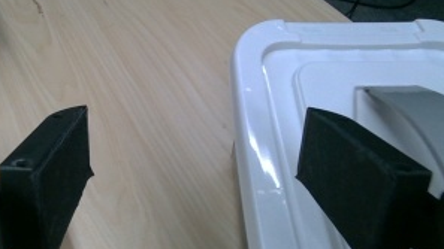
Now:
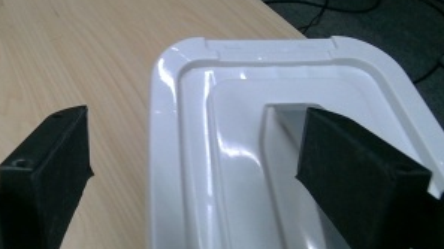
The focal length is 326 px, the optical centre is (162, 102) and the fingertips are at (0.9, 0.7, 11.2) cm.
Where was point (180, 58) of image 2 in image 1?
[261, 40]
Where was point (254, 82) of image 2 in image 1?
[339, 65]
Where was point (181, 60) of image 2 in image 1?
[263, 42]
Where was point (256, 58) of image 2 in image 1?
[339, 41]
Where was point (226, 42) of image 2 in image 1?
[306, 25]
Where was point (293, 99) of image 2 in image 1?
[384, 81]
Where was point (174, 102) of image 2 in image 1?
[260, 82]
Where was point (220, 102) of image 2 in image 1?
[307, 83]
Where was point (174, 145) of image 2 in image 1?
[265, 124]
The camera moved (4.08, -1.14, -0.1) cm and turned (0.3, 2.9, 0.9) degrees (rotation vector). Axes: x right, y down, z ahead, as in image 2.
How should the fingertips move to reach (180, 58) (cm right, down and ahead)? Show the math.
Same point in image 1: (261, 40)
Lens distortion: small
Corrected for the turn = (261, 40) rotated by (-0.3, -2.9, -0.9) degrees = (242, 41)
Disparity in x = 242 − 180 = 62 px
Pixels from centre = 242 − 162 = 80 px
Depth = (focal length × move right − pixels from centre × move ahead) / disparity = (326 × 4.08 − 80 × (-0.1)) / 62 = (1330.08 − (-8)) / 62 = 1338.08 / 62 = 21.6 cm
Right of the camera = (x − centre x) × depth / focal length = (180 − 162) × 21.6 / 326 = 1.2 cm
Down from the camera = (y − centre y) × depth / focal length = (58 − 102) × 21.6 / 326 = -2.9 cm
Offset = (right, down, depth) − fingertips = (1.2, -2.9, 21.6) − (0.9, 0.7, 11.2) = (0.3, -3.6, 10.4) cm
If I closed now, would that point be between the fingertips? no
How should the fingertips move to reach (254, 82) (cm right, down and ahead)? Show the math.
Same point in image 1: (339, 65)
Lens distortion: small
Corrected for the turn = (339, 65) rotated by (-0.3, -2.9, -0.9) degrees = (318, 65)
Disparity in x = 318 − 254 = 64 px
Pixels from centre = 318 − 162 = 156 px
Depth = (focal length × move right − pixels from centre × move ahead) / disparity = (326 × 4.08 − 156 × (-0.1)) / 64 = (1330.08 − (-15.6)) / 64 = 1345.68 / 64 = 21.0 cm
Right of the camera = (x − centre x) × depth / focal length = (254 − 162) × 21.0 / 326 = 5.9 cm
Down from the camera = (y − centre y) × depth / focal length = (82 − 102) × 21.0 / 326 = -1.3 cm
Offset = (right, down, depth) − fingertips = (5.9, -1.3, 21.0) − (0.9, 0.7, 11.2) = (5.0, -2.0, 9.8) cm
If I closed now, would that point be between the fingertips? no
